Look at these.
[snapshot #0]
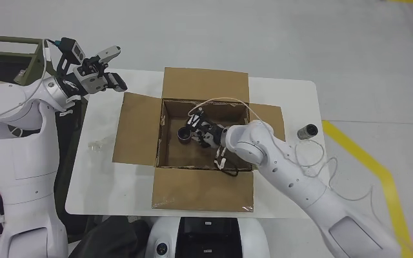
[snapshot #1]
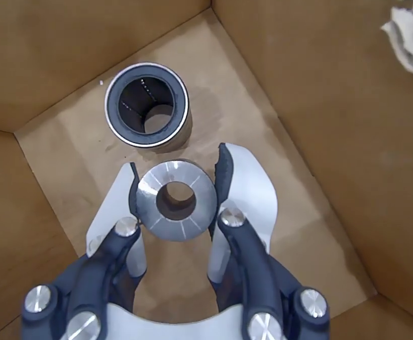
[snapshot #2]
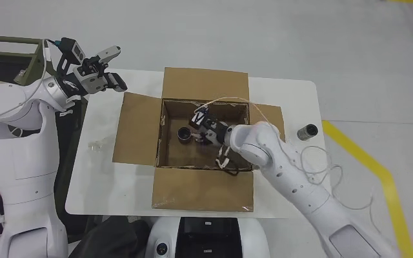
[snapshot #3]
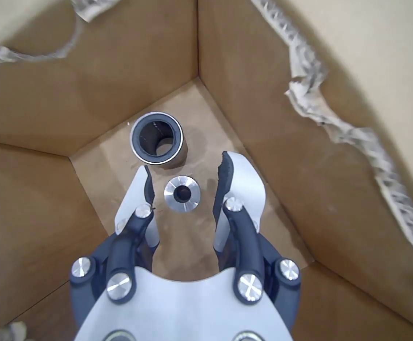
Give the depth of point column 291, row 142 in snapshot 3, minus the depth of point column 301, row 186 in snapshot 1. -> -3.0 in
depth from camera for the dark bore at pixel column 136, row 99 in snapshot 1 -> 6.4 in
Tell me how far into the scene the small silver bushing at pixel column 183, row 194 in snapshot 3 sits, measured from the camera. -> 7.1 in
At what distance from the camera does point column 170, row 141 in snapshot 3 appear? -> 8.9 in
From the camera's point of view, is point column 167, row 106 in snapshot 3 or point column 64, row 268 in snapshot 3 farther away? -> point column 167, row 106 in snapshot 3
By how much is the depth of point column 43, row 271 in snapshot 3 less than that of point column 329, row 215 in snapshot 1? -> 3.5 in
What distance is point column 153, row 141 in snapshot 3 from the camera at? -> 8.0 in
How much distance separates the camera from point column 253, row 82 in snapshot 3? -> 5.2 in
